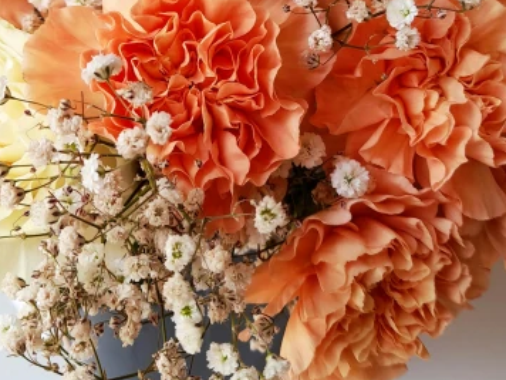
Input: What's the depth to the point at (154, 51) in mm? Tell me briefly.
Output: The point at (154, 51) has a depth from the camera of 269 mm.
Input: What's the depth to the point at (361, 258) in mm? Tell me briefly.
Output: The point at (361, 258) has a depth from the camera of 283 mm.
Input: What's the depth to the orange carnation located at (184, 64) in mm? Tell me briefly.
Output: The orange carnation located at (184, 64) has a depth from the camera of 269 mm.
